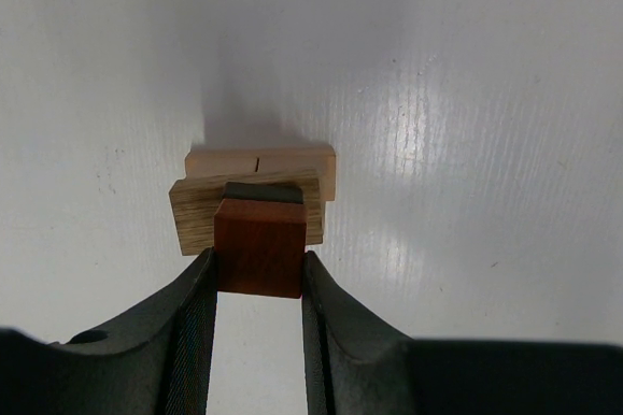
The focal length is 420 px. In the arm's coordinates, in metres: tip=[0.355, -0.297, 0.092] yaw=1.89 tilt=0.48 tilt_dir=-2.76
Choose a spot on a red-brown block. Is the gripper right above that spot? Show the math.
Red-brown block: pixel (260, 246)
Going straight down, the gripper lands at: (260, 256)
Offset right in the image ≈ 0.000 m
Offset up in the image ≈ 0.007 m
Image right, in the arm's axes = (cos(yaw), sin(yaw)) = (cos(1.89), sin(1.89)) = (-0.314, 0.949)
Image up, in the arm's axes = (-sin(yaw), cos(yaw)) = (-0.949, -0.314)
Move = offset right × image right + offset up × image up = 0.000 × (-0.314, 0.949) + 0.007 × (-0.949, -0.314) = (-0.007, -0.002) m
Target = tip + move = (0.355, -0.297) + (-0.007, -0.002) = (0.348, -0.299) m
Distance to move = √((-0.007)² + (-0.002)²) = 0.007 m
Lined up (within 0.02 m)? 0.007 < 0.02, so yes
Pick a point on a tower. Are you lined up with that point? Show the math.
Tower: pixel (193, 225)
Going straight down, the gripper lands at: (260, 256)
Offset right in the image ≈ -0.029 m
Offset up in the image ≈ 0.001 m
Image right, in the arm's axes = (cos(yaw), sin(yaw)) = (cos(1.89), sin(1.89)) = (-0.314, 0.949)
Image up, in the arm's axes = (-sin(yaw), cos(yaw)) = (-0.949, -0.314)
Move = offset right × image right + offset up × image up = -0.029 × (-0.314, 0.949) + 0.001 × (-0.949, -0.314) = (0.008, -0.028) m
Target = tip + move = (0.355, -0.297) + (0.008, -0.028) = (0.363, -0.325) m
Distance to move = √(0.008² + (-0.028)²) = 0.029 m
Lined up (within 0.02 m)? 0.029 ≥ 0.02, so no
